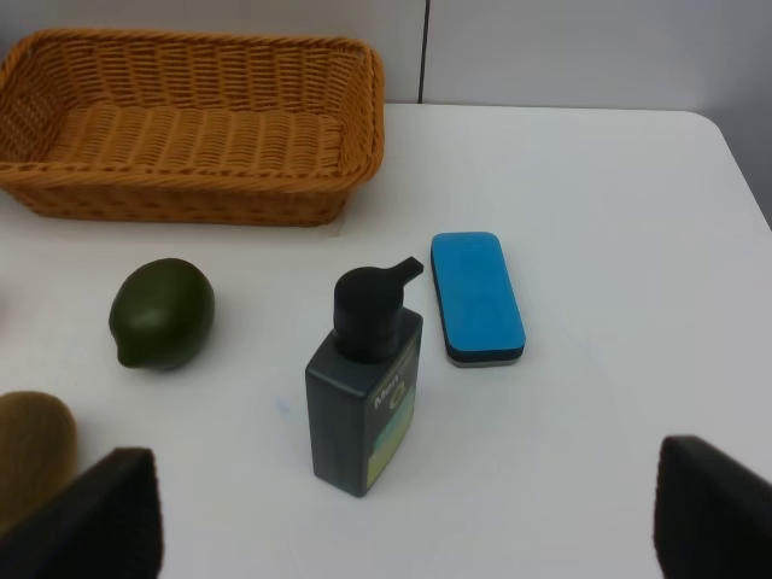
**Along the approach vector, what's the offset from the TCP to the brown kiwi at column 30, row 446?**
Approximately 20.9 cm

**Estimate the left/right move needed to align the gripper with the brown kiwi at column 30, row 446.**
Left 18.0 cm

